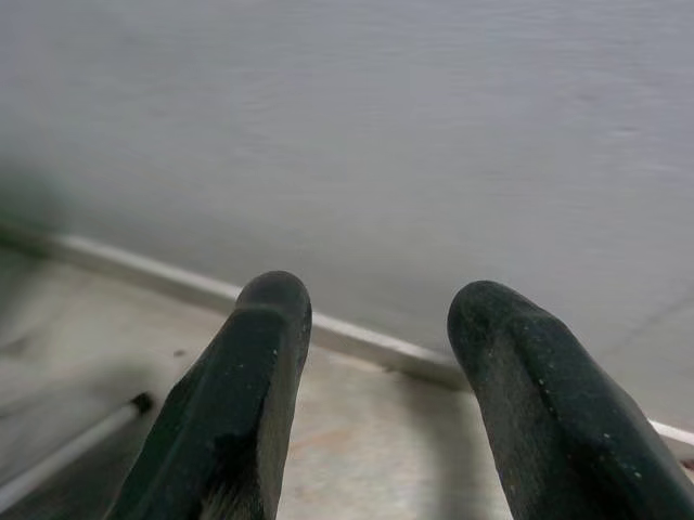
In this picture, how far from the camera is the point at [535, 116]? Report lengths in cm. 30.8 cm
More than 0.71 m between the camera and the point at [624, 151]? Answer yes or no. No
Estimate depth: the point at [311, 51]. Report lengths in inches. 12.3 in
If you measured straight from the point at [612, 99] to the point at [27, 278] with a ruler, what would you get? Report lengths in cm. 96.9 cm
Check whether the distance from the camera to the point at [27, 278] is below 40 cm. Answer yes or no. No
